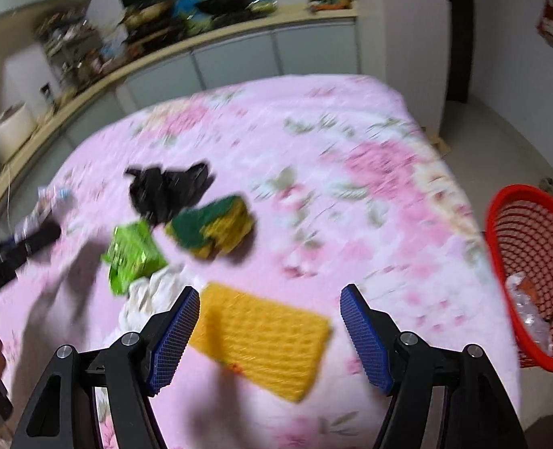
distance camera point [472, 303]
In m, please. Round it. 0.11m
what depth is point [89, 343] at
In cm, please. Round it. 14cm
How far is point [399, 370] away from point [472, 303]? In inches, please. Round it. 4in
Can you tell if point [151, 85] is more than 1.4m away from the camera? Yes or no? No
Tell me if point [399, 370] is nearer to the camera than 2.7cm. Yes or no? No
